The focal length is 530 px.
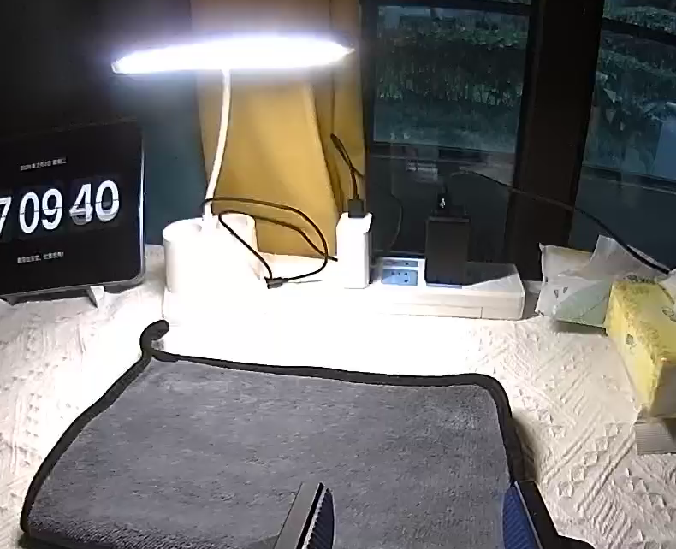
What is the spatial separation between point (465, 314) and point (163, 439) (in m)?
0.291

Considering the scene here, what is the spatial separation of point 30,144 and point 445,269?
486 millimetres

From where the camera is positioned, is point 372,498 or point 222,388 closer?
point 372,498

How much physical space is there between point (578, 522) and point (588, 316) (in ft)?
0.736

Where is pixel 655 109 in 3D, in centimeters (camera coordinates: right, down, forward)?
(142.4, -83.4, 206.6)

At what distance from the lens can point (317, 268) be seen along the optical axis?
1.829ft

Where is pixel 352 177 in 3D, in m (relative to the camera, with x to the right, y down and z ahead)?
(0.014, -0.099, 0.536)

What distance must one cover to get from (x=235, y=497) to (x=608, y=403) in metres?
0.284

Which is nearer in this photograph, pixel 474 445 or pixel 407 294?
pixel 474 445

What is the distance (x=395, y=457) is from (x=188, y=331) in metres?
0.238

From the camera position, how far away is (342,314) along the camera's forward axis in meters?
0.488

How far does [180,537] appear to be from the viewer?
0.244 meters

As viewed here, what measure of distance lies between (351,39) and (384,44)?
0.653ft

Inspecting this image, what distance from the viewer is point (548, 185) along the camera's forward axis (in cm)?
57.7

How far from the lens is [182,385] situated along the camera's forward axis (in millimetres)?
391

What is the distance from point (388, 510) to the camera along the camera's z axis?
0.273 metres

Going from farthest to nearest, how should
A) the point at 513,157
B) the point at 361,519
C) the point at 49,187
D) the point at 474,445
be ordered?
the point at 513,157 → the point at 49,187 → the point at 474,445 → the point at 361,519

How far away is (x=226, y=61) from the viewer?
0.335 meters

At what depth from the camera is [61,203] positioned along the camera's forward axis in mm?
529

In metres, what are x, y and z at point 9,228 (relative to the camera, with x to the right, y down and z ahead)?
(-0.375, -0.066, 0.519)

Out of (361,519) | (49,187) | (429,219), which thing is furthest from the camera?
(49,187)

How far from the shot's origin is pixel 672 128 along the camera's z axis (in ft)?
6.736

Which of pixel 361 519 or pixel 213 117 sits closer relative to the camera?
pixel 361 519
